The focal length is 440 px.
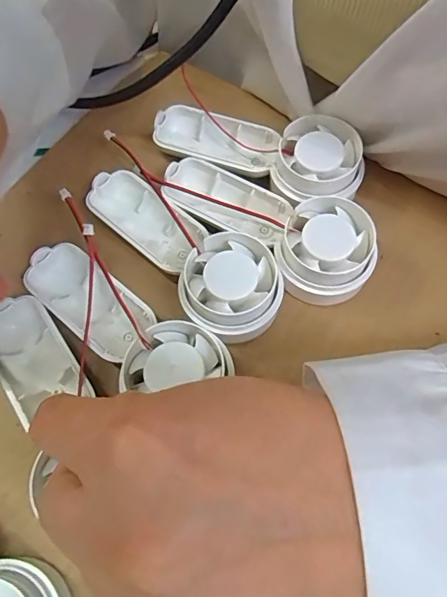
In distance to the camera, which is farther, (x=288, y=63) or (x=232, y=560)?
(x=288, y=63)

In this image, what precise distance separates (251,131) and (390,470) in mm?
185

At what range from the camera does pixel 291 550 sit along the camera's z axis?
109mm

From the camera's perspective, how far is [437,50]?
144 millimetres

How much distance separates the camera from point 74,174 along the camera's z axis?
24.3 cm

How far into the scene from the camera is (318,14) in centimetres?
16.7

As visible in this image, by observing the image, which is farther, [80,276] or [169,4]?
[169,4]

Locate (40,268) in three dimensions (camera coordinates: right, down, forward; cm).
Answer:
(-8.7, -1.4, 20.9)

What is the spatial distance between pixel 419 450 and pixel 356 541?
0.030 meters

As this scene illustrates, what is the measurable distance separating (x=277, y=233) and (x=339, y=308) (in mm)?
50

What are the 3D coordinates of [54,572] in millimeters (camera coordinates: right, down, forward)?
(-66, 106, 172)

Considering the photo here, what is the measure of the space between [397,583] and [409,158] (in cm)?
17.0

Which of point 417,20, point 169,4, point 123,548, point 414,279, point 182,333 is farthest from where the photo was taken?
point 169,4

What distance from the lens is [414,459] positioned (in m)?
0.119

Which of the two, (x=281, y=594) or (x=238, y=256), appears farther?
(x=238, y=256)

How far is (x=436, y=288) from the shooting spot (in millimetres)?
213

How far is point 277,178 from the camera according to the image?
0.222m

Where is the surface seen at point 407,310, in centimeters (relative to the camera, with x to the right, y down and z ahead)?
(8.9, 0.6, 21.0)

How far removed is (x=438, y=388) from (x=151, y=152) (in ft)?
0.627

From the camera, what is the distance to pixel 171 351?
0.181 metres

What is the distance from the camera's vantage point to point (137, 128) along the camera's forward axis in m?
0.252

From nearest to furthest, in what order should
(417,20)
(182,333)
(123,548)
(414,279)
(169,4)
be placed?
(123,548)
(417,20)
(182,333)
(414,279)
(169,4)

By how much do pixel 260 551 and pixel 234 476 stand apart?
0.060 ft
